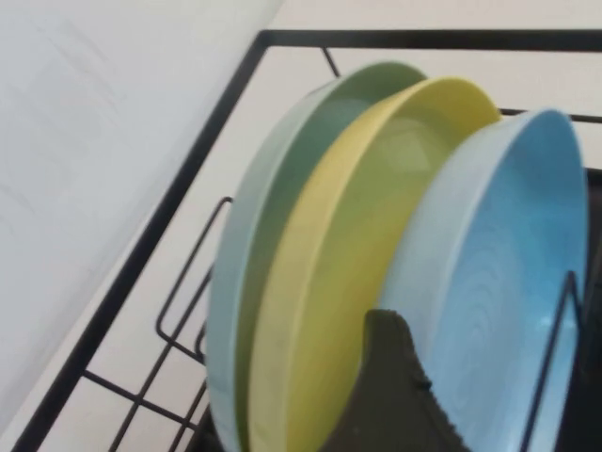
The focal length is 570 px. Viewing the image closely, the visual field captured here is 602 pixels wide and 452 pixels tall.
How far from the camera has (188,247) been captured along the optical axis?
48.2cm

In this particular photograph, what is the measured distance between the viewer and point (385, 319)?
0.106 meters

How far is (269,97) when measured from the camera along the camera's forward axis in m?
0.533

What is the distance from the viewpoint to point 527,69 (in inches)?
15.82

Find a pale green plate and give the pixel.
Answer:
(249, 255)

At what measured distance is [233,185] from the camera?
19.56 inches

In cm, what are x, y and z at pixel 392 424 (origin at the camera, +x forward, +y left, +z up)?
(7.0, -1.2, -2.3)

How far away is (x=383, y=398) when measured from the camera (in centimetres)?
7.7

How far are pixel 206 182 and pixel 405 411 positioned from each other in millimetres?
457

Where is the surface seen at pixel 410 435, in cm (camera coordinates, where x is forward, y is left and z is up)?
(6.7, -1.4, -2.4)

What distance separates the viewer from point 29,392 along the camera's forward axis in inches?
17.32

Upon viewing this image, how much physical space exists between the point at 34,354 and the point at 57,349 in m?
0.017

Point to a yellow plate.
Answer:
(329, 283)

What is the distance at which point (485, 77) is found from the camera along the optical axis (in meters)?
0.416
